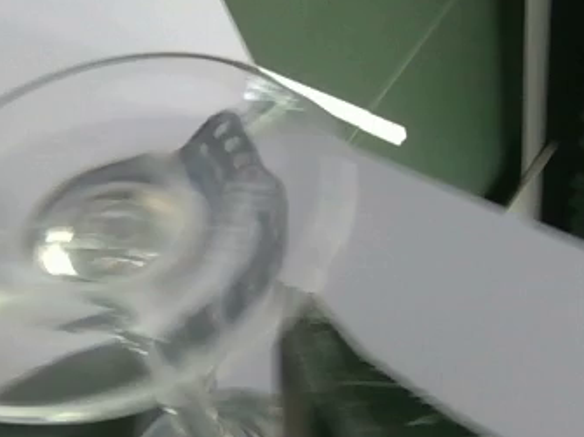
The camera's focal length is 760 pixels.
Input: What depth would a depth sensor at the camera report for point (494,134)?
Output: Point (494,134) sits 292.1 centimeters from the camera.
Input: Can you tell how far point (0,432) is from the camera?
Output: In camera coordinates, point (0,432) has a depth of 8.0 centimeters.
Input: I need the actual distance from point (562,42) to point (382,75), not the on-screen one.
Output: The 3D distance between point (562,42) and point (382,75) comes to 72.5 centimeters.
